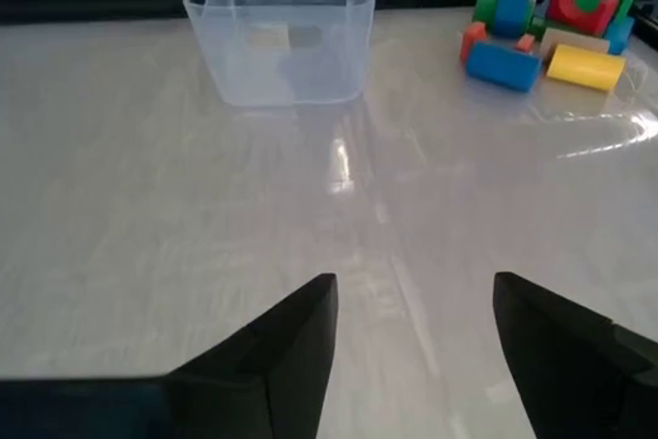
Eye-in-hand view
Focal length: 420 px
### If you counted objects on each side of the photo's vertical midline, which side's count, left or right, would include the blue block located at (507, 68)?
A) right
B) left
A

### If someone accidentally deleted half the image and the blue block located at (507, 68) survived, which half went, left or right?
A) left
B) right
A

